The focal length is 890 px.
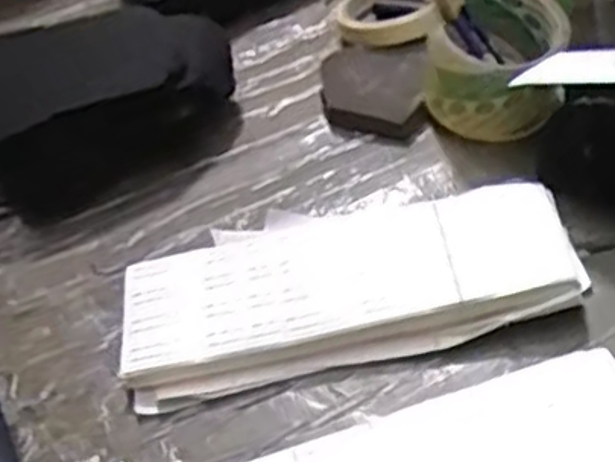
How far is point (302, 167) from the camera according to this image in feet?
2.004

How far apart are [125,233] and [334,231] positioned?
144 millimetres

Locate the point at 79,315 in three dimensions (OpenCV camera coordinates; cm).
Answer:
(-13.4, 5.2, 56.3)

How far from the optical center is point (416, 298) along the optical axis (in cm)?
49.3

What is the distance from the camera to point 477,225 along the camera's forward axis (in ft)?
1.675

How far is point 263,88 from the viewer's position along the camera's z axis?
2.255ft

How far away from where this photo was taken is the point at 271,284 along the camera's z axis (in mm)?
519

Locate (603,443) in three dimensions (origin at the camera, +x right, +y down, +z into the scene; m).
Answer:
(0.151, 0.108, 0.431)

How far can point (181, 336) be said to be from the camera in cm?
51.3

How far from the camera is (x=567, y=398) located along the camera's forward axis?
455 millimetres

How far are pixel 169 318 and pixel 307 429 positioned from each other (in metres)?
0.104

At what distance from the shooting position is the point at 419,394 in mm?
484

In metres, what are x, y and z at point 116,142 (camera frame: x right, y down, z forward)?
(-0.123, -0.056, 0.627)

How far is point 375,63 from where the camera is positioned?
65.5 cm

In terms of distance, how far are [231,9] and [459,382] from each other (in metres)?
0.385

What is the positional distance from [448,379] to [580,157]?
0.548 ft

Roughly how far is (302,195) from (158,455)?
0.193m

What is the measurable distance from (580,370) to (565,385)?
0.044 ft
